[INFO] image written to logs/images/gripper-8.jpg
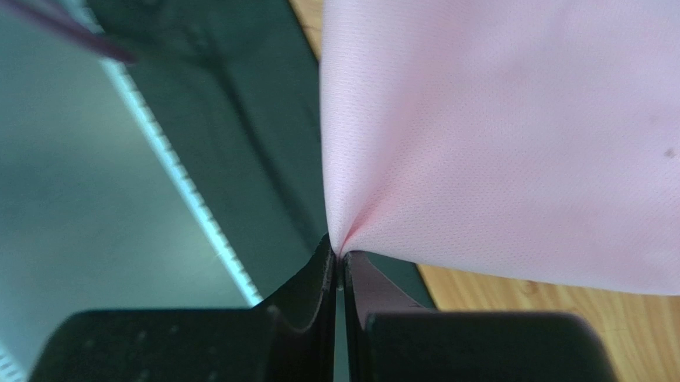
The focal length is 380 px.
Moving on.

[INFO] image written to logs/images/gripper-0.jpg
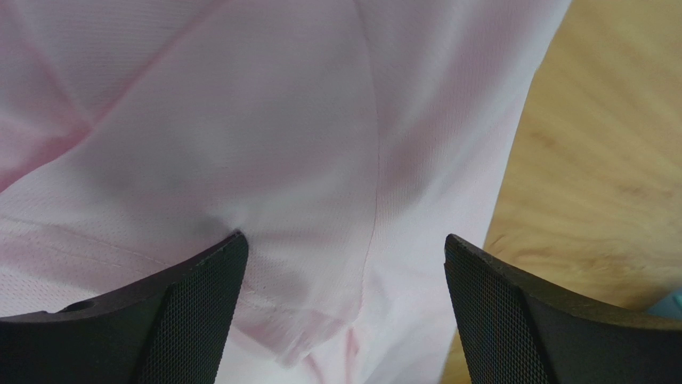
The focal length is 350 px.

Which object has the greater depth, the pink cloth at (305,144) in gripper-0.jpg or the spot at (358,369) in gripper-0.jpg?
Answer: The spot at (358,369) in gripper-0.jpg
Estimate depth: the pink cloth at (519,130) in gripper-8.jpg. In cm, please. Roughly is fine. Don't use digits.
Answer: Nineteen centimetres
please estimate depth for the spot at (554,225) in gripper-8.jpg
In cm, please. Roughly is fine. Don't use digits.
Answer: Nineteen centimetres
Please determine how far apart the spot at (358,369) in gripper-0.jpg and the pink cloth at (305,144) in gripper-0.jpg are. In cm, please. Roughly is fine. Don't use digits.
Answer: Twenty-two centimetres
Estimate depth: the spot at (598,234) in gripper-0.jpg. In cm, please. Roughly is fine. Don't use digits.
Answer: Thirty centimetres
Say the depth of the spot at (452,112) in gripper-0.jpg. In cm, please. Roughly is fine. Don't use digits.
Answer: Fifteen centimetres
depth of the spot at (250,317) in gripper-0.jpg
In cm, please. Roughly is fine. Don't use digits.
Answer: Eighteen centimetres
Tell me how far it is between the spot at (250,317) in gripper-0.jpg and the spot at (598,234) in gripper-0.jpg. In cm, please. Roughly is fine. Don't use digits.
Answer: Thirty centimetres
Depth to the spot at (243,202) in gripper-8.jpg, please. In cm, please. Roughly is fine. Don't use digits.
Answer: Twenty-five centimetres
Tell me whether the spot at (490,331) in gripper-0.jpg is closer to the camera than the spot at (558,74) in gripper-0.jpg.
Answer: Yep
